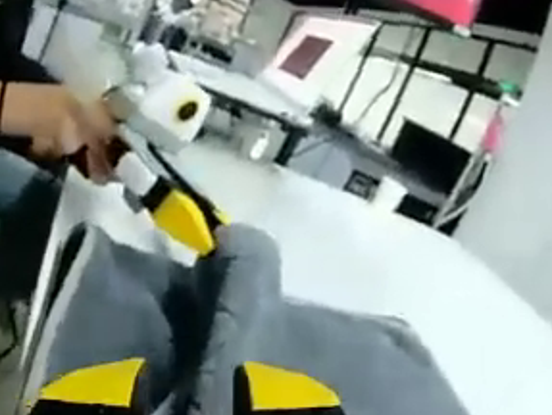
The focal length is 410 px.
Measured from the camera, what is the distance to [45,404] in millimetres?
71

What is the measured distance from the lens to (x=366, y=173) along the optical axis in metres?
2.605

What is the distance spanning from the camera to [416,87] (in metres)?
4.431

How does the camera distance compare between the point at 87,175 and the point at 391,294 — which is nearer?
the point at 87,175

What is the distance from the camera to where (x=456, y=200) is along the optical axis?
9.623 ft

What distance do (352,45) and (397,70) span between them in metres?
4.380

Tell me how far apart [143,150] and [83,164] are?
0.085 metres

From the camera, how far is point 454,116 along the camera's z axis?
394.9cm

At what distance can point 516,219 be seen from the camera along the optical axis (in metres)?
2.580

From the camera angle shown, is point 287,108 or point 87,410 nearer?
point 87,410

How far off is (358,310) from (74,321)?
32.6 centimetres

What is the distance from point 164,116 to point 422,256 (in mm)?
699

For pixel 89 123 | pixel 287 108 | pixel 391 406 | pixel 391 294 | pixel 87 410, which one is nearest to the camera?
pixel 87 410

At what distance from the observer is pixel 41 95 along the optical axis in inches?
13.09

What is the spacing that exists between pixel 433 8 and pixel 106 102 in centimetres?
65.8

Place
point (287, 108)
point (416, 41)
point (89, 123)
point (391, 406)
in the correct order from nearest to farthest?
point (391, 406) → point (89, 123) → point (287, 108) → point (416, 41)

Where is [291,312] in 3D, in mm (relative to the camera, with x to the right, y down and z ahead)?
(16, 91, 348)

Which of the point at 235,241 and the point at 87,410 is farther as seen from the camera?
the point at 235,241

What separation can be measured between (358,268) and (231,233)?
32.8 cm

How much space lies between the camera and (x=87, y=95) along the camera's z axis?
1.138 feet

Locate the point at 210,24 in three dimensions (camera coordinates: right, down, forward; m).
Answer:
(-0.698, -2.169, 4.435)

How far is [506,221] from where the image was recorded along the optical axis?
2.633 m

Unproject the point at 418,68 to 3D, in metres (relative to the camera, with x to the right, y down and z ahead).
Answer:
(1.764, -1.585, 4.465)
